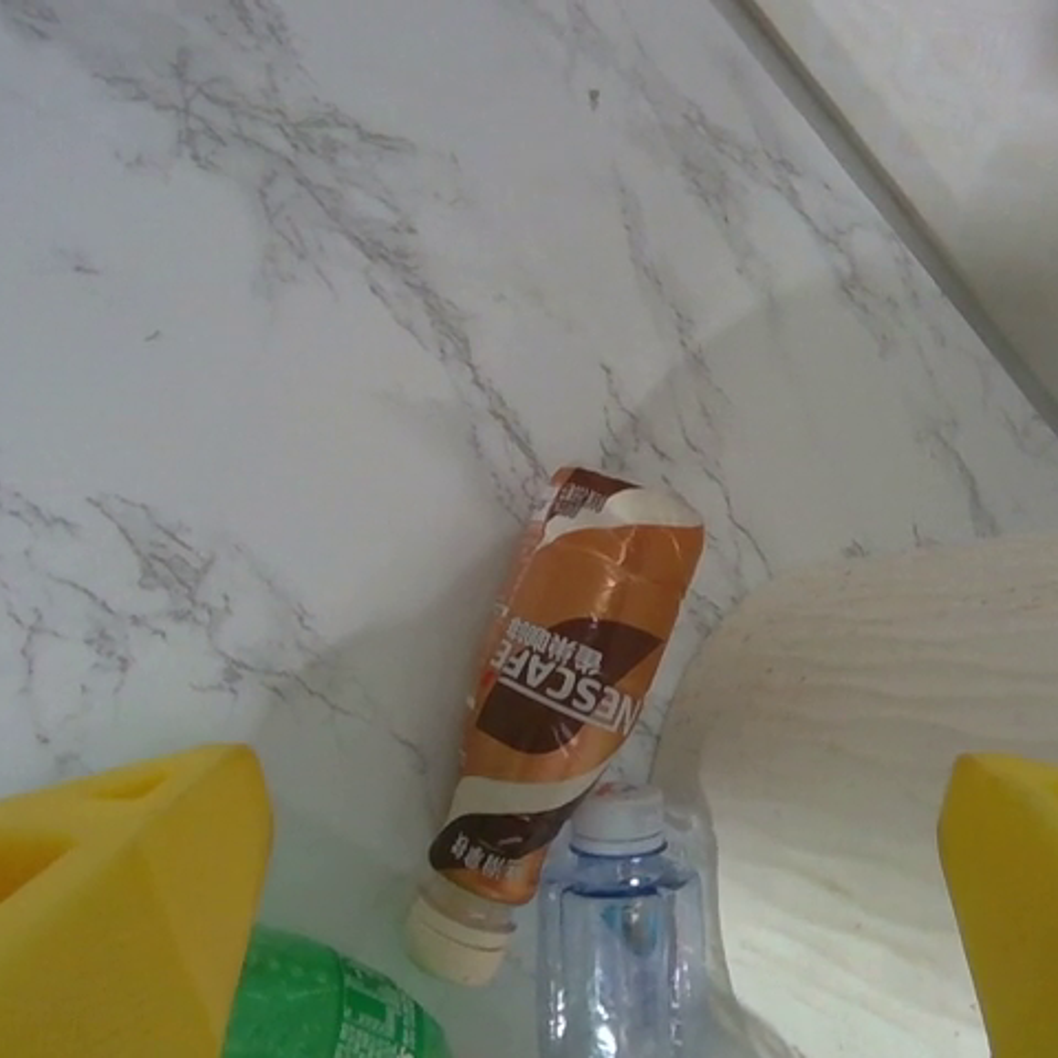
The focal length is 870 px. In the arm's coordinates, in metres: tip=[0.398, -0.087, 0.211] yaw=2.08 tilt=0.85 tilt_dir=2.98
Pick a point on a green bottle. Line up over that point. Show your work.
Green bottle: at (307, 1003)
Spot straight below the gripper: (220, 682)
Error right in the image ≈ 0.014 m
Error up in the image ≈ -0.076 m
Image right, in the arm's axes = (cos(yaw), sin(yaw)) = (cos(2.08), sin(2.08)) = (-0.487, 0.873)
Image up, in the arm's axes = (-sin(yaw), cos(yaw)) = (-0.873, -0.487)
Move = error right × image right + error up × image up = 0.014 × (-0.487, 0.873) + (-0.076) × (-0.873, -0.487) = (0.060, 0.049) m
Target = tip + move = (0.398, -0.087) + (0.060, 0.049) = (0.458, -0.038) m
Distance to move = √(0.060² + 0.049²) = 0.077 m
Lined up to begin with (within 0.02 m)? 0.077 ≥ 0.02, so no
